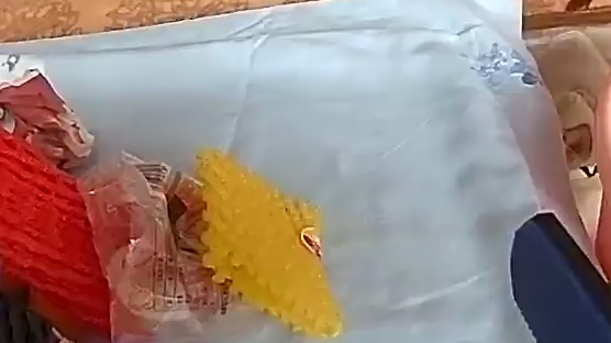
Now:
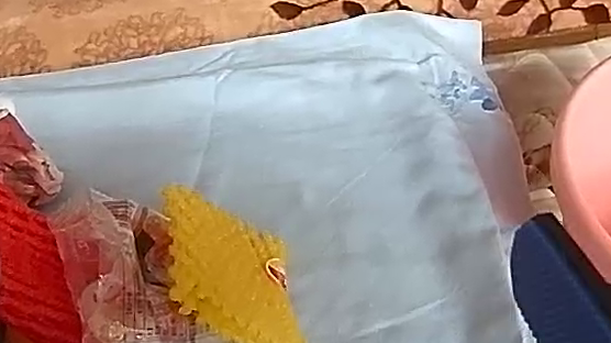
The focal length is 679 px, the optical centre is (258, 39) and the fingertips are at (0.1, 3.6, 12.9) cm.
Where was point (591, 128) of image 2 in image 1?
out of view
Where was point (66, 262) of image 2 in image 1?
[95, 226]
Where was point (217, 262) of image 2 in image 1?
[252, 229]
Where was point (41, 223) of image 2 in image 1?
[70, 186]
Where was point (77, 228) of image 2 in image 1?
[107, 191]
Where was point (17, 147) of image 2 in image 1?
[46, 108]
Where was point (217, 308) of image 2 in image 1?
[251, 276]
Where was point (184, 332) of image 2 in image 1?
[215, 301]
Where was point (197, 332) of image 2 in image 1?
[229, 301]
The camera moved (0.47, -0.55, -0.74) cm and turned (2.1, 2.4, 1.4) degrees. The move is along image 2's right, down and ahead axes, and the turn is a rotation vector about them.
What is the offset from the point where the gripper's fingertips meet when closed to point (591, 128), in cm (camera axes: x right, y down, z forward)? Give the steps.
Same point in image 1: out of view, so can't triangulate
Depth ≈ 29.5 cm
Right of the camera ≈ 16.0 cm
Down from the camera ≈ 4.2 cm
From the fingertips = (right, down, depth) - fingertips = (16.0, 4.2, 29.5) - (0.1, 3.6, 12.9) = (15.9, 0.6, 16.6) cm
Between the fingers? no
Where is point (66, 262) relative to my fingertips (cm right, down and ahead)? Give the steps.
Same point in image 1: (95, 226)
Lens distortion: too large to triangulate
Depth ≈ 23.5 cm
Right of the camera ≈ -7.1 cm
Down from the camera ≈ 8.3 cm
From the fingertips = (right, down, depth) - fingertips = (-7.1, 8.3, 23.5) - (0.1, 3.6, 12.9) = (-7.2, 4.7, 10.6) cm
Between the fingers? no
